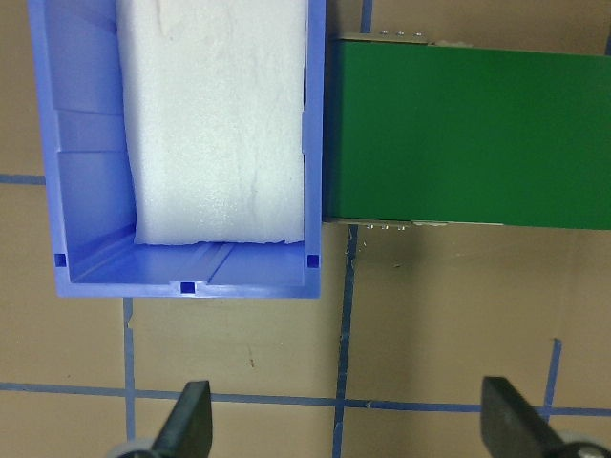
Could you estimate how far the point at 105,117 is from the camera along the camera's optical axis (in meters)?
0.39

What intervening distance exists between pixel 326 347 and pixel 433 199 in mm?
211

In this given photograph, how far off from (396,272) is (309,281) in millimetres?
171

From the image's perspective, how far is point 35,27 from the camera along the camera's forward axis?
30.4cm

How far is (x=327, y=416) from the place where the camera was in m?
0.51

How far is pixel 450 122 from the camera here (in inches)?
14.98

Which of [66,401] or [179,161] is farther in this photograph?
[66,401]

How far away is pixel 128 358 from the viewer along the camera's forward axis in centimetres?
49.9

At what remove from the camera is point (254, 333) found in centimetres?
49.4

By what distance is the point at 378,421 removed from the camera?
0.52 meters

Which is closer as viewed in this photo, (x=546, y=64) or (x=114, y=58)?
(x=546, y=64)

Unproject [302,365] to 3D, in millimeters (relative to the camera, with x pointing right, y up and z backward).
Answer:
(-7, -153, -502)

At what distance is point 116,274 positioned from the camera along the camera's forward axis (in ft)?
1.18

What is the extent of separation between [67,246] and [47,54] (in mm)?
137

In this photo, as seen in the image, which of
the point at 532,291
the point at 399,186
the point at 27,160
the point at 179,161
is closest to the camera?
the point at 399,186

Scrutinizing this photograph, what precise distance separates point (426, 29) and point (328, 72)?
13.2 centimetres

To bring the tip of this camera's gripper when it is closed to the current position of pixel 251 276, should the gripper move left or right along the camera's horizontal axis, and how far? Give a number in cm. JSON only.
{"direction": "left", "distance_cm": 5.8}

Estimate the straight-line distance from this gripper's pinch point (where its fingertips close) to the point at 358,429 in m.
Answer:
0.40

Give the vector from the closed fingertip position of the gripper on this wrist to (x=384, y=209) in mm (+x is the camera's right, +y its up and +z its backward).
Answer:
(55, 76, -233)

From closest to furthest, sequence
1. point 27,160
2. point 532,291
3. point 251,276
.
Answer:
point 251,276 → point 27,160 → point 532,291

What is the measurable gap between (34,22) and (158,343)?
0.33 m

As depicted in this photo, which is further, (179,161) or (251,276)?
(179,161)

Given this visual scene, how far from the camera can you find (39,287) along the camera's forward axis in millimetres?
483

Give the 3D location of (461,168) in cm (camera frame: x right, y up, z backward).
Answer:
(13.4, 5.5, -38.7)

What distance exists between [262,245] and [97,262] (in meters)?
0.15

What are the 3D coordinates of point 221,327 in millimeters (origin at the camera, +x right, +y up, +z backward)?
(-96, -108, -493)

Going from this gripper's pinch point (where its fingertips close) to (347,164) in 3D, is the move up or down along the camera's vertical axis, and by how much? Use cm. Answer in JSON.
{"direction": "up", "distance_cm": 11.5}
